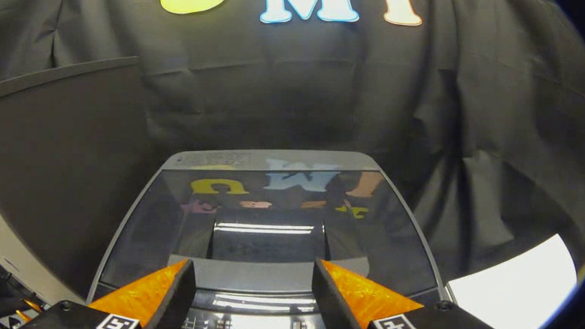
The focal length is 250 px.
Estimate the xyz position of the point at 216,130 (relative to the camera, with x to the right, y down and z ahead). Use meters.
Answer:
(-0.283, -0.149, 0.882)

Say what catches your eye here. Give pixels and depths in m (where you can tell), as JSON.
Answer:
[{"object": "glass lid", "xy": [163, 227]}, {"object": "dark flat panel", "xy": [58, 167], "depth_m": 0.172}, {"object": "black cloth wall", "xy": [486, 114]}, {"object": "washing machine", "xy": [265, 159]}]

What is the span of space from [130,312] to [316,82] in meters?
0.880

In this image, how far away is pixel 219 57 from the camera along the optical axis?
780mm

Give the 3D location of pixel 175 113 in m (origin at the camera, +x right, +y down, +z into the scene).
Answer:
(-0.433, -0.227, 0.833)

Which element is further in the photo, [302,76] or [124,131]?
[302,76]

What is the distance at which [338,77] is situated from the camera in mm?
826

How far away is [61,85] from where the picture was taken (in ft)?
0.506

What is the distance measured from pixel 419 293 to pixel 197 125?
2.925ft

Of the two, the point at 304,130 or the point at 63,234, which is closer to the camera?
the point at 63,234

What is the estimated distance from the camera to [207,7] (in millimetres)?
701

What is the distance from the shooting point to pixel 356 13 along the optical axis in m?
0.717

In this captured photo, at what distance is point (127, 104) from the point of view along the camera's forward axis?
29.7 centimetres

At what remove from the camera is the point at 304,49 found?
78.2cm

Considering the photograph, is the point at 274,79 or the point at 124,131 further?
the point at 274,79

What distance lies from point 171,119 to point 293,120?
18.13 inches

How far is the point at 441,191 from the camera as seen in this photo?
917 mm

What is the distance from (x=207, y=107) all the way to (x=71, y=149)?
69.4 centimetres
